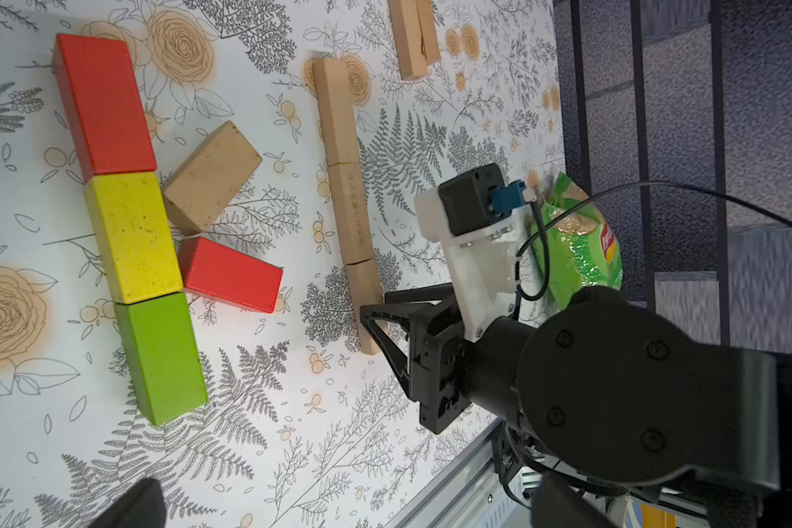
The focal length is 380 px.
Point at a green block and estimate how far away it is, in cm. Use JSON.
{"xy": [154, 322], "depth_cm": 19.4}
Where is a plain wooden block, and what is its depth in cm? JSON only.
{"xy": [222, 163], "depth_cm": 21.9}
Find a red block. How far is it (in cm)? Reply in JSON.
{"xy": [91, 62], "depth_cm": 17.8}
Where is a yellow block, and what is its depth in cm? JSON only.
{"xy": [125, 203], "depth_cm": 18.6}
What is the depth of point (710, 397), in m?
0.114
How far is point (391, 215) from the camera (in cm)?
35.8
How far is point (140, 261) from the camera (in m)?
0.191
